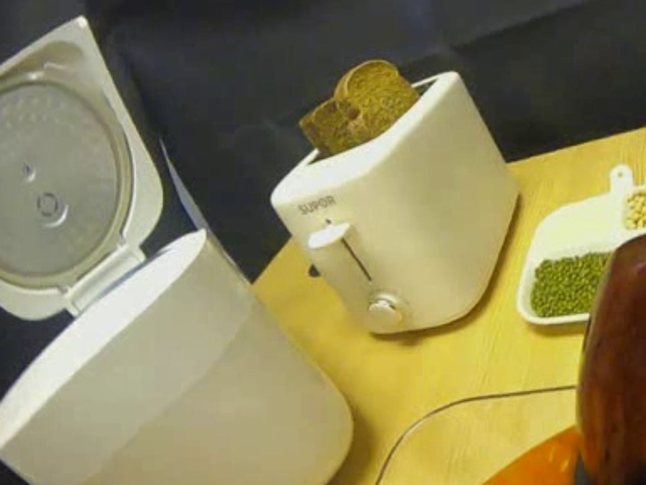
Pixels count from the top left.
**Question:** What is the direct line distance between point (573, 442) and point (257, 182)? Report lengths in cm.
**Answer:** Best guess: 85 centimeters.

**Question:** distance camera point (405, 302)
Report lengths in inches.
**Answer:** It's about 17 inches away.

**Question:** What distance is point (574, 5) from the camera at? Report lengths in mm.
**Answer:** Estimated at 578 millimeters.

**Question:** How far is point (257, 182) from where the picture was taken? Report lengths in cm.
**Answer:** Somewhere near 94 centimeters.

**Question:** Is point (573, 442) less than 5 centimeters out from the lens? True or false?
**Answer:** false

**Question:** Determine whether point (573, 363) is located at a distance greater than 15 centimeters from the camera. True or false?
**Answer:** true

